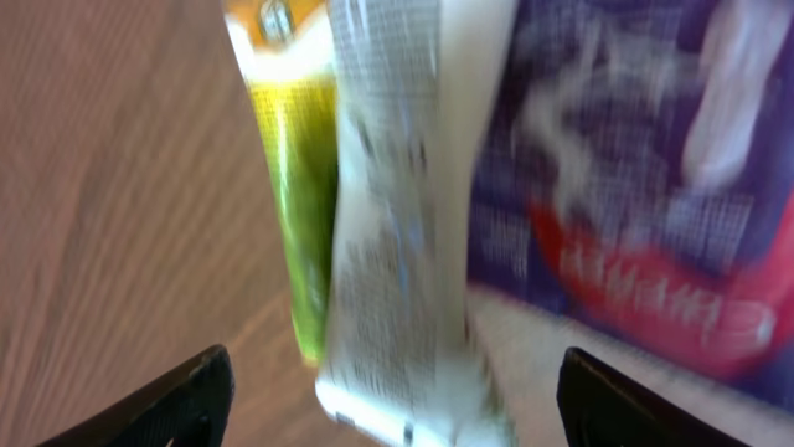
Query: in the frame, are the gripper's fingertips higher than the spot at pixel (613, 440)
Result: Yes.
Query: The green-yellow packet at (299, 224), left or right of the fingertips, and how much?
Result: Left 3.1 cm.
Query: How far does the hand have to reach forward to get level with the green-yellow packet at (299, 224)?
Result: 4.8 cm.
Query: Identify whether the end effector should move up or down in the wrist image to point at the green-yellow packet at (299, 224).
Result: Up.
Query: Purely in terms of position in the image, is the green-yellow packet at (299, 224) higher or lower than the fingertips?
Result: Higher.
